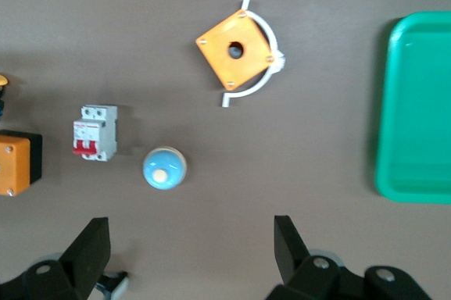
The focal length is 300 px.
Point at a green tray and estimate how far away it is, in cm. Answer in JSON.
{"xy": [418, 149], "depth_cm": 44.1}
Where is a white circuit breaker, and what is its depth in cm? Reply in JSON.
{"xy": [95, 144], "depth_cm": 40.8}
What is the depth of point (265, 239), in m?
0.484
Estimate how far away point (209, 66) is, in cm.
44.3
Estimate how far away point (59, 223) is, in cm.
50.6
